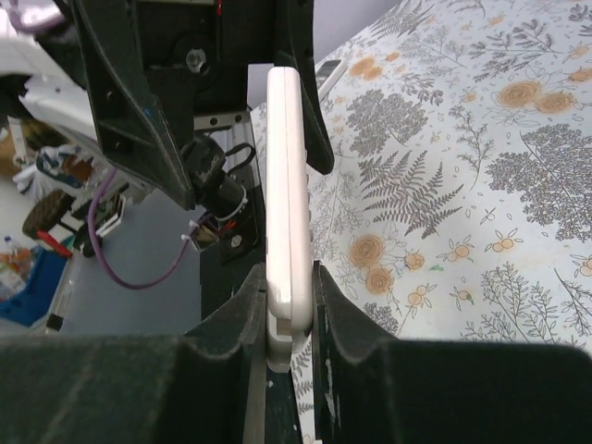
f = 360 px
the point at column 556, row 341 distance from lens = 25.2 centimetres.
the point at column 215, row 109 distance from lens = 26.5 centimetres.
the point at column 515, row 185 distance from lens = 33.4 centimetres.
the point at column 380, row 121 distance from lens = 49.6 centimetres.
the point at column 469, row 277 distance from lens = 31.1 centimetres.
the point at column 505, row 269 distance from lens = 29.7 centimetres.
